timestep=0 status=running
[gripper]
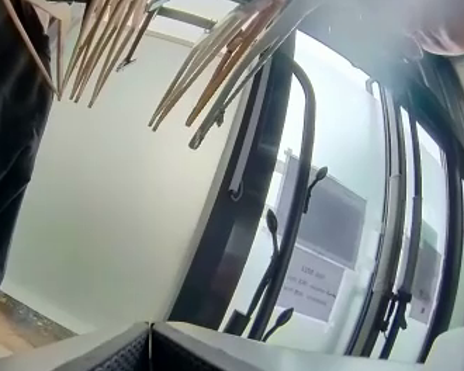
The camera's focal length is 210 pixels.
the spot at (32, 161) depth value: 37 cm
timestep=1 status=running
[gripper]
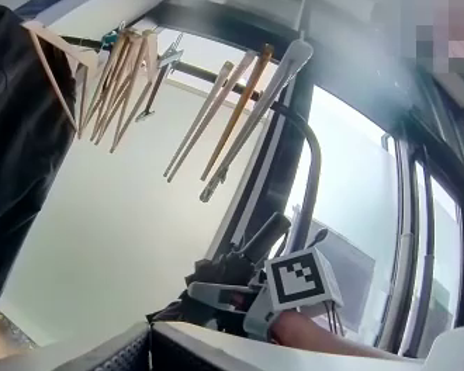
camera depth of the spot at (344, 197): 93 cm
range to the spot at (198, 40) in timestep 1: 130 cm
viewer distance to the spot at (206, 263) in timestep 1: 31 cm
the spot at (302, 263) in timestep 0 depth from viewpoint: 74 cm
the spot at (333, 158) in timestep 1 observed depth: 102 cm
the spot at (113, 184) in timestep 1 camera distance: 64 cm
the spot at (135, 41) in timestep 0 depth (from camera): 40 cm
